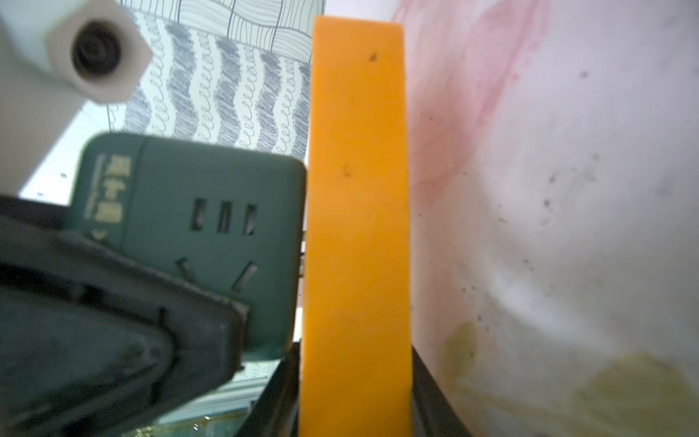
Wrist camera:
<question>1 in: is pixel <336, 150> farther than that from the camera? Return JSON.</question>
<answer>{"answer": true}</answer>
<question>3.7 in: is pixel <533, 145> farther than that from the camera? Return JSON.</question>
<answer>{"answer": false}</answer>
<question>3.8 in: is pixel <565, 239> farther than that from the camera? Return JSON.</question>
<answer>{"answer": false}</answer>
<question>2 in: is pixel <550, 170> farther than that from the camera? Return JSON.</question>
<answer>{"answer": true}</answer>
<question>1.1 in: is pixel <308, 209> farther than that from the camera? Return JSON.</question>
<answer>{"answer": true}</answer>
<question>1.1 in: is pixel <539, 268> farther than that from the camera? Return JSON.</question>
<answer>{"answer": true}</answer>
